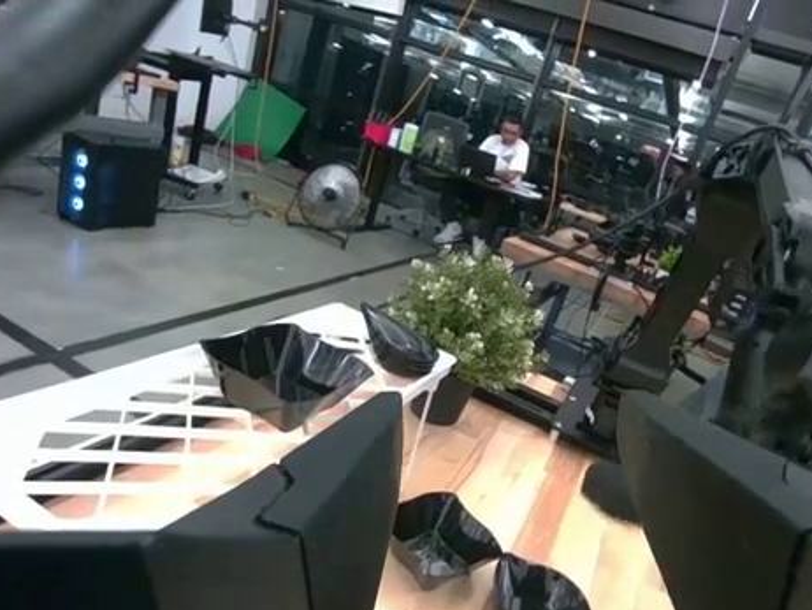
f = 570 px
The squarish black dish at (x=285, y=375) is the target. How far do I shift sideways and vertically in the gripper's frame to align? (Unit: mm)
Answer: 134 mm to the left; 114 mm down
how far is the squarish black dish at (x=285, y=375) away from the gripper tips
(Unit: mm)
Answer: 315 mm
